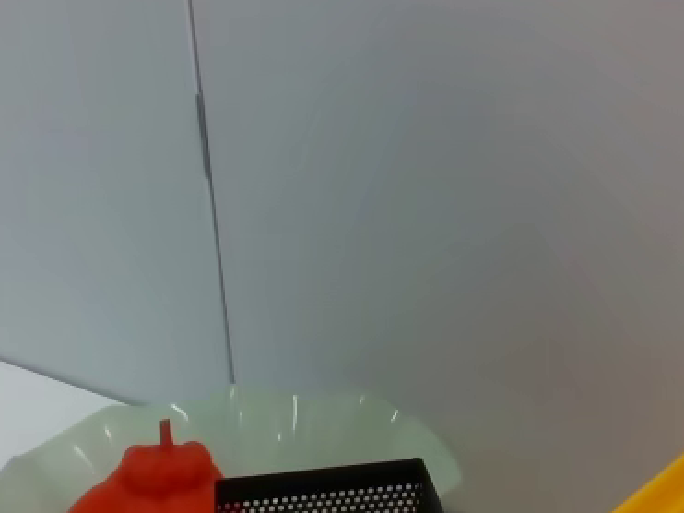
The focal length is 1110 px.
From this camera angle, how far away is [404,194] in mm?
537

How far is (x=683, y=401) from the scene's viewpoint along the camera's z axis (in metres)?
0.46

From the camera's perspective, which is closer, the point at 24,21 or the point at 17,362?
the point at 24,21

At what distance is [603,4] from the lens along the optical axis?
446mm

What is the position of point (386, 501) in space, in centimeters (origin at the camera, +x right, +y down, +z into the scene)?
(1.5, 8.2, 37.1)

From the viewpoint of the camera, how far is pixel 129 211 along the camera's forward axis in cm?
70.2

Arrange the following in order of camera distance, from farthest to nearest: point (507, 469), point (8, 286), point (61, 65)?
point (8, 286) > point (61, 65) > point (507, 469)

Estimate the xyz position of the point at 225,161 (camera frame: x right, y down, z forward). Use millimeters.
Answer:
(-65, -53, 626)

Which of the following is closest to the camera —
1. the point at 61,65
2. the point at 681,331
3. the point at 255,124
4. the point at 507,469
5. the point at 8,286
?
the point at 681,331

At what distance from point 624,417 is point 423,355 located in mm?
110

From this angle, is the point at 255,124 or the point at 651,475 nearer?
the point at 651,475

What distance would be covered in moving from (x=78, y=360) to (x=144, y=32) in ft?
0.84

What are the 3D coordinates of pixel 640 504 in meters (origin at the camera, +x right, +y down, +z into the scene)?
(0.081, 0.068, 0.306)

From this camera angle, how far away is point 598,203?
465 mm

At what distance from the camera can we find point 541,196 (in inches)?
19.01

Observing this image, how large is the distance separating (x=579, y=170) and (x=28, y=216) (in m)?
0.46

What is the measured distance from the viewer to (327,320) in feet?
1.95

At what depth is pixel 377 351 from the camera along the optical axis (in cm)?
57.3

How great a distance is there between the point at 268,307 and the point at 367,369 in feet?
0.26

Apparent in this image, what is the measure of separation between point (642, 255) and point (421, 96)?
0.13 m

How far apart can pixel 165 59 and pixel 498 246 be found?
9.65 inches

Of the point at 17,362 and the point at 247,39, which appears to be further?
the point at 17,362

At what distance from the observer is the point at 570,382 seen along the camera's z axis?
49.3 centimetres
